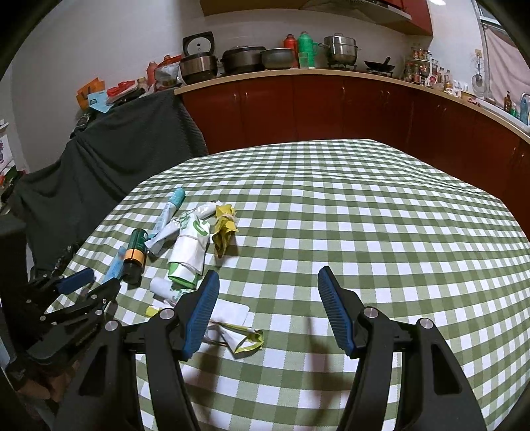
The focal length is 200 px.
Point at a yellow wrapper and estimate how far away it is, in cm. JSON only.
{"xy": [225, 228], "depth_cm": 19.3}
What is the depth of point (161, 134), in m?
1.091
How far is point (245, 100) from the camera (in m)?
1.084
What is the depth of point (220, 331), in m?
0.124
